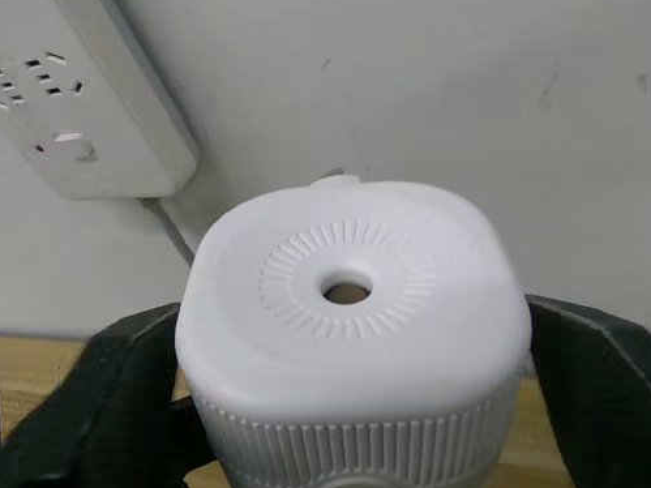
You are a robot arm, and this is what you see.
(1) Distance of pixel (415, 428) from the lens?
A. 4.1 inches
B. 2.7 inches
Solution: B. 2.7 inches
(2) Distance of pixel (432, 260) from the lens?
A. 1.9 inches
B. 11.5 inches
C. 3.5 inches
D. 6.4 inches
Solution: C. 3.5 inches
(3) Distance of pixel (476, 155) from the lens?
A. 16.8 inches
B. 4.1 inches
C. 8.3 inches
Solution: C. 8.3 inches
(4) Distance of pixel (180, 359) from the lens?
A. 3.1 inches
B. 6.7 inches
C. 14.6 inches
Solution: A. 3.1 inches
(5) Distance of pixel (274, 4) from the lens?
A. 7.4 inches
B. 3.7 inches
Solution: A. 7.4 inches
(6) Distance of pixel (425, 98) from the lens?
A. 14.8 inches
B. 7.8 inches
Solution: B. 7.8 inches
